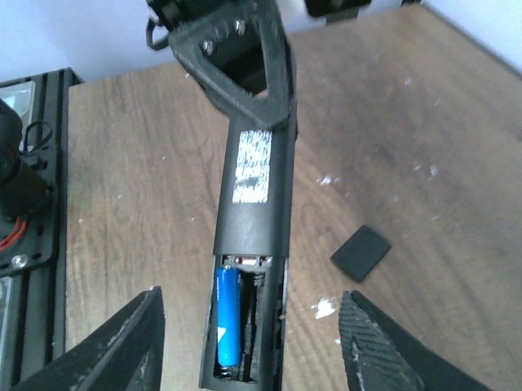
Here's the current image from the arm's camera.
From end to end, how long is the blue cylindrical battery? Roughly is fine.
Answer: 4 cm
